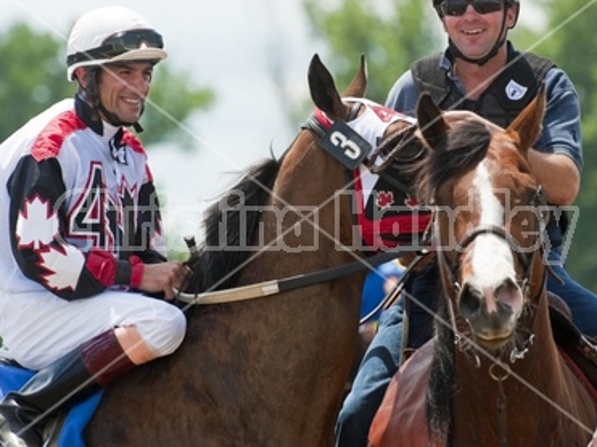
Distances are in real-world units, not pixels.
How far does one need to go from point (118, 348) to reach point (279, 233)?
81 centimetres

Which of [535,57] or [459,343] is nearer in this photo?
[459,343]

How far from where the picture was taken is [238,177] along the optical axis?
11.4 m

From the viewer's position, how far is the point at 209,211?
11.4m

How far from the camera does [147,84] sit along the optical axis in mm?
11672

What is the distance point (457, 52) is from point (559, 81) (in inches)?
19.6

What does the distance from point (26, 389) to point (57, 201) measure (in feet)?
2.53

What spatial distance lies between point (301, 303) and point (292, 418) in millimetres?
460

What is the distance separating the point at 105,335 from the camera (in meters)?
11.0

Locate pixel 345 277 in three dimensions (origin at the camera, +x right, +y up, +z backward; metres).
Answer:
(0.18, -0.21, -11.14)

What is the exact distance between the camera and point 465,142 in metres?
9.97

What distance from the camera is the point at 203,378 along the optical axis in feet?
36.5

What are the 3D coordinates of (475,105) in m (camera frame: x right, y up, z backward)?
(0.78, 0.52, -12.44)

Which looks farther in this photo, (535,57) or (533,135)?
(535,57)

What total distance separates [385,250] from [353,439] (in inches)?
36.4

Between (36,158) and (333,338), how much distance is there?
1.37 meters

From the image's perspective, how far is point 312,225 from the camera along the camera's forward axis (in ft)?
36.5

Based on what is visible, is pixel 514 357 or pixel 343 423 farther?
pixel 343 423

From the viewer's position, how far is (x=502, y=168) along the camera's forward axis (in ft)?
32.3

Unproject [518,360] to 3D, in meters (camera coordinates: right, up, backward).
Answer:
(0.81, -0.50, -10.34)

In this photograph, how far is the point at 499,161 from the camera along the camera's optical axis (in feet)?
32.5
